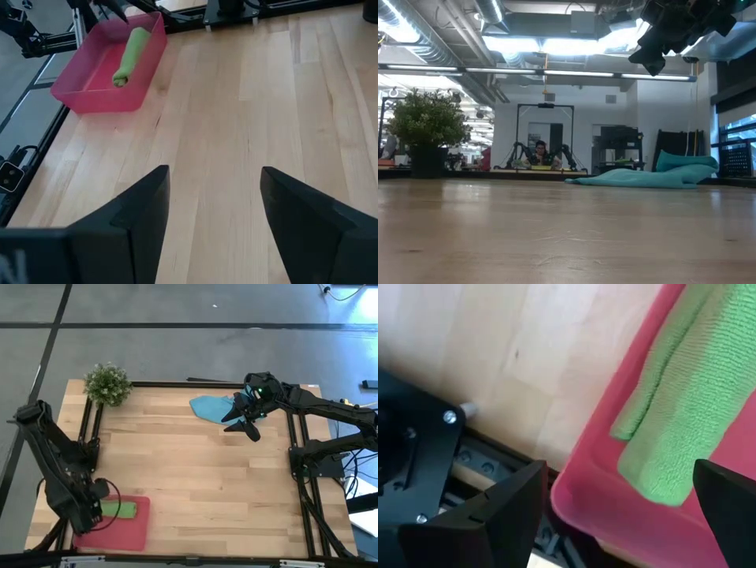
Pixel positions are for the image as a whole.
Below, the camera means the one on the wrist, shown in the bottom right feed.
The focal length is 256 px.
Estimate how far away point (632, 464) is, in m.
0.15
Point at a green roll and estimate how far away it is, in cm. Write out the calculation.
Position in the image: (709, 386)
Endpoints: (656, 338), (747, 398)
Size in pixels = sqrt((747 - 656)**2 + (398 - 338)**2) = 109 px
Physical size ~ 5.8 cm
Distance from the camera = focal length * physical size / size in pixels = 256 * 5.8 / 109 = 13.6 cm
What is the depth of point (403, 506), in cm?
19.9
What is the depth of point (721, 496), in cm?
8.5
